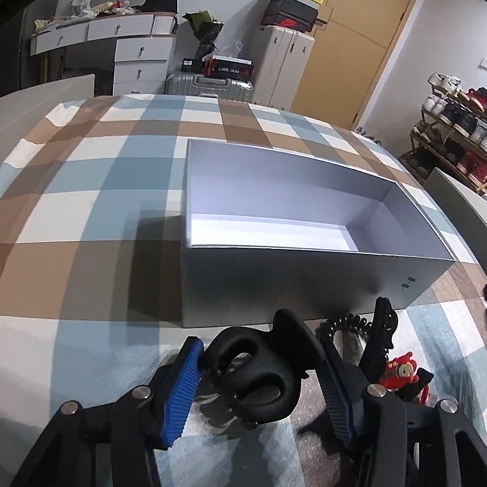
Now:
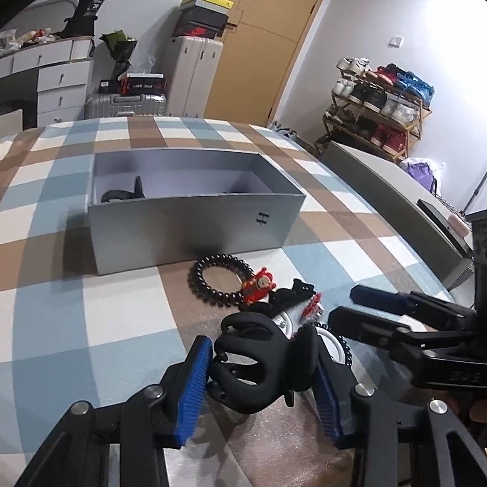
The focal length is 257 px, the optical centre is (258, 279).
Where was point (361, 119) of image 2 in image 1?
[449, 141]
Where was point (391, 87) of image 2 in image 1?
[482, 113]
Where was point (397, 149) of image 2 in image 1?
[482, 181]
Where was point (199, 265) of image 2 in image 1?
[324, 334]
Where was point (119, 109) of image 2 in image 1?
[203, 90]
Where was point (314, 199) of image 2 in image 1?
hidden
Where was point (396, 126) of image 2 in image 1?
[483, 156]
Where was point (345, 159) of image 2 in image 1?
[448, 191]
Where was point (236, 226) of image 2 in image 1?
[379, 288]
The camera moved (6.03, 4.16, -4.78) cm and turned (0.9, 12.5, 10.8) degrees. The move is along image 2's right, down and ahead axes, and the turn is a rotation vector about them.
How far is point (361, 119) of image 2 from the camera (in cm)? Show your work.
Same point in image 1: (449, 141)
Lens distortion: too large to triangulate
Depth ≈ 136.8 cm
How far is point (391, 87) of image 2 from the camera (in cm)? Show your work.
Same point in image 1: (482, 113)
Lens distortion: too large to triangulate
Depth ≈ 103.5 cm
